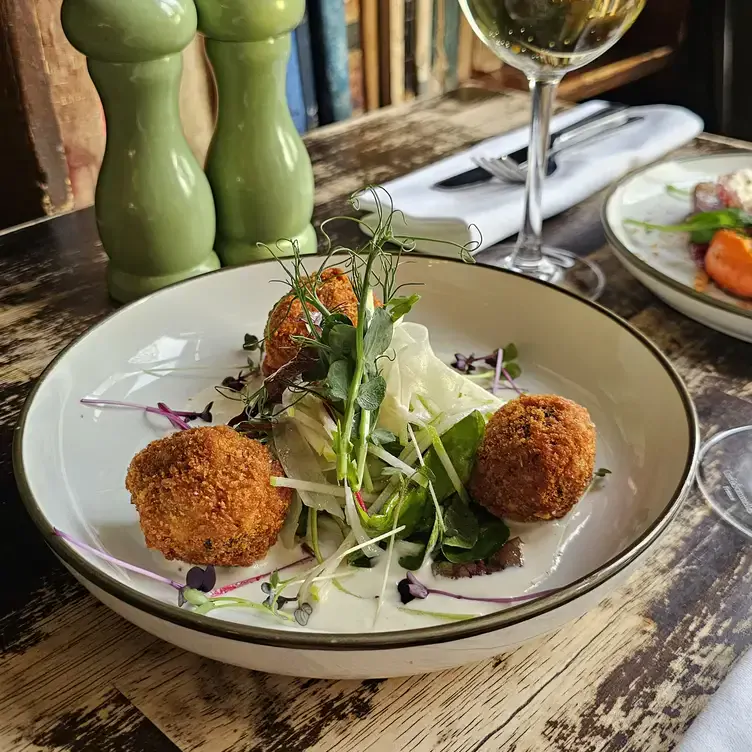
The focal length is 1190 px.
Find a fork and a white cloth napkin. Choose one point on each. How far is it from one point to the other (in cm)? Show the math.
Fork: pixel (519, 170), depth ≈ 64.6 cm
White cloth napkin: pixel (507, 200), depth ≈ 62.1 cm
Gap in the image plane ≈ 2.2 cm
Depth gap = 64.6 − 62.1 = 2.5 cm
Total distance = √(gap in the image plane² + depth gap²) = √(2.2² + 2.5²) = 3.3 cm
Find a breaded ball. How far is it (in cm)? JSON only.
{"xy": [207, 496], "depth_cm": 41.5}
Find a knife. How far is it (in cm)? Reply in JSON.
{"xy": [557, 138], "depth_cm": 69.5}
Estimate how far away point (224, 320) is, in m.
0.531
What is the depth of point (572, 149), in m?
0.688
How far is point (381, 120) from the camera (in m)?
0.778
